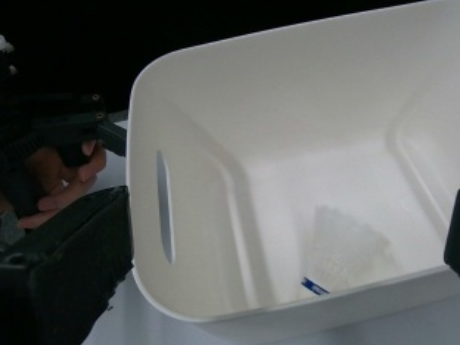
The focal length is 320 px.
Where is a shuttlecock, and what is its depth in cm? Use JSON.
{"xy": [342, 254], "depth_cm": 28.3}
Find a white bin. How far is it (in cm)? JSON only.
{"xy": [187, 92], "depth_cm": 24.8}
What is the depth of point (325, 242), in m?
0.291
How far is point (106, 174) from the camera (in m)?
0.351
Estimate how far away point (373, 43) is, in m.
0.262
